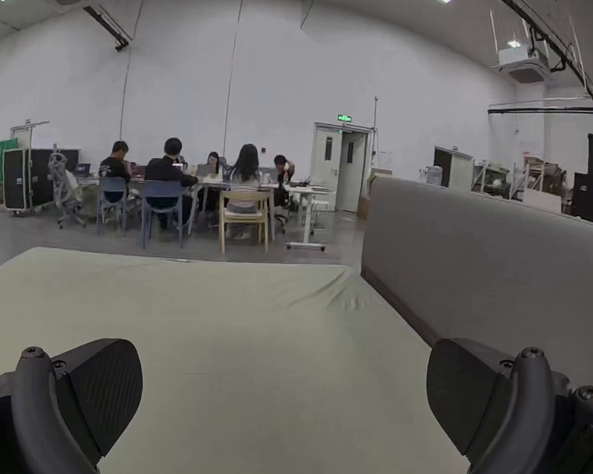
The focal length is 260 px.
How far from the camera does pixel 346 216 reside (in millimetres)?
6231

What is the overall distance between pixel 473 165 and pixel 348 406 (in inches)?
358.29

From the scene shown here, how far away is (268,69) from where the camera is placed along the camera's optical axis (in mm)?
5132

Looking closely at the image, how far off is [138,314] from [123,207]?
2860mm

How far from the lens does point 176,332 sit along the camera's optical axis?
2.391 ft

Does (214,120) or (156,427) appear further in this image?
(214,120)

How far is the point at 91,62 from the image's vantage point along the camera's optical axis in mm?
4031

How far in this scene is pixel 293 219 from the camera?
506.1cm

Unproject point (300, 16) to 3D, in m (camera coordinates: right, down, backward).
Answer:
(0.172, -5.411, -4.831)

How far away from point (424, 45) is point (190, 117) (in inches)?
269.24

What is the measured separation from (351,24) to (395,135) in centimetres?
321.5

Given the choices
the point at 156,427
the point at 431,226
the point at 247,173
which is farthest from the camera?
the point at 247,173

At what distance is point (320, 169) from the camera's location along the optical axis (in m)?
6.17

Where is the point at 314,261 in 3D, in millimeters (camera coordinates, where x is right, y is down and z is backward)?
(209, 284, -2920)

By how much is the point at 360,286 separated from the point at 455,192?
641 millimetres

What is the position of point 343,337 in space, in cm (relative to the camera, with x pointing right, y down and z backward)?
(15.7, 33.3, -81.2)

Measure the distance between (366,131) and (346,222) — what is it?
8.055 feet

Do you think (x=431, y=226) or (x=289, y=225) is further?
(x=289, y=225)

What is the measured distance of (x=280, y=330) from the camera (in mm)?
821

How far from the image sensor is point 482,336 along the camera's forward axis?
567 millimetres

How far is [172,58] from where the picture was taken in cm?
456.8

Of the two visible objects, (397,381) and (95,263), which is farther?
(95,263)

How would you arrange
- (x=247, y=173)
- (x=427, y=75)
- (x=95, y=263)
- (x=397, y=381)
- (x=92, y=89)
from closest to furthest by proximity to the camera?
(x=397, y=381) → (x=95, y=263) → (x=247, y=173) → (x=92, y=89) → (x=427, y=75)
